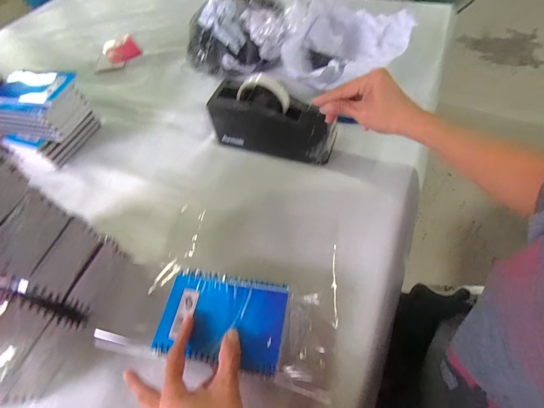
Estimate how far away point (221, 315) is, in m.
0.315
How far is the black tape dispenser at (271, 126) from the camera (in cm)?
49.1
